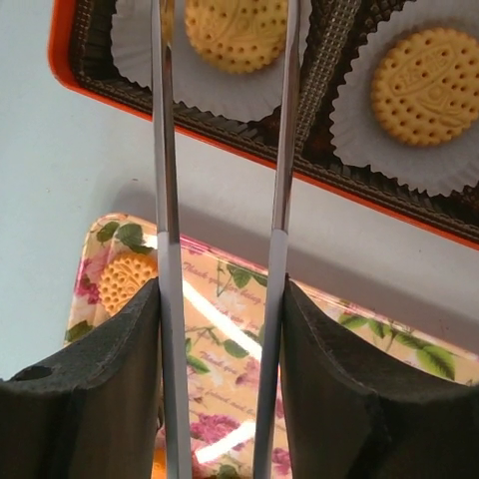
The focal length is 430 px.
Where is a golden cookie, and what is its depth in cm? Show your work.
Position in the image: (433, 79)
Endpoints: (394, 48), (470, 124)
Span in pixels = sqrt((470 - 394)**2 + (124 - 48)**2) = 107 px
Real span ~ 4.6 cm
Depth = focal length * real span / span in pixels = 430 * 4.6 / 107 = 18.5 cm
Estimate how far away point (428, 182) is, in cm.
18.8
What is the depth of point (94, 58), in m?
0.192
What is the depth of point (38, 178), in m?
0.265
